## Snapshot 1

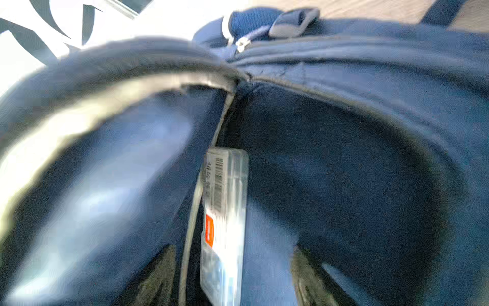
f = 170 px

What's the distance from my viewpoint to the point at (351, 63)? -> ~6.8 cm
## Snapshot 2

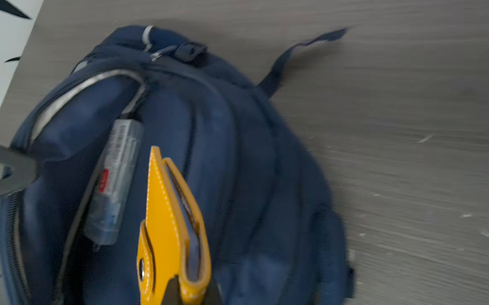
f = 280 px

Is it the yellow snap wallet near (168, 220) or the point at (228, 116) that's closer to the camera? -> the yellow snap wallet near (168, 220)
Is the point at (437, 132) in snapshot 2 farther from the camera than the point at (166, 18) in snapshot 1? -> nope
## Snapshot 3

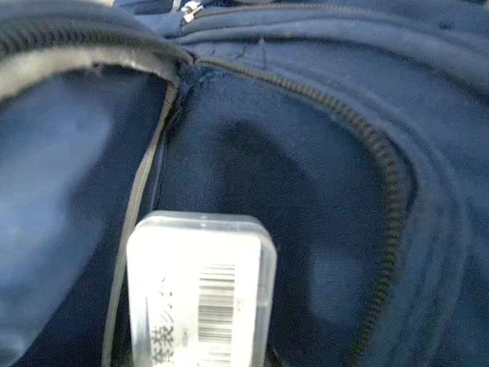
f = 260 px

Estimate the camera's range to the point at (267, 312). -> ~7.5 cm
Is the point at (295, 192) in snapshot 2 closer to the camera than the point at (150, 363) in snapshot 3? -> nope
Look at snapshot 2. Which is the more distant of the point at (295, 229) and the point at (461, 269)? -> the point at (461, 269)
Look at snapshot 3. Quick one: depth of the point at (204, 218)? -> ~7.4 cm
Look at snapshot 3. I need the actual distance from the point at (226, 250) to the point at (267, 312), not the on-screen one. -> ~2.1 cm
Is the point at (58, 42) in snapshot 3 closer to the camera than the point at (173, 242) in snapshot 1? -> yep
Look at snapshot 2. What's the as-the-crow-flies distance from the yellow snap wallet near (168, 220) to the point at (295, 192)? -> ~16.1 cm
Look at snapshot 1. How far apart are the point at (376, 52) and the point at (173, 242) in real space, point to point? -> ~12.7 cm
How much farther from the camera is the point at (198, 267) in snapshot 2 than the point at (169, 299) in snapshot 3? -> 2.1 cm
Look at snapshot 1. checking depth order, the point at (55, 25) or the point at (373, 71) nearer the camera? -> the point at (373, 71)
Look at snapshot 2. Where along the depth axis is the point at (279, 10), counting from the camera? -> ~40.6 cm
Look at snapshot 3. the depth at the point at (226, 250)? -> ~7.1 cm
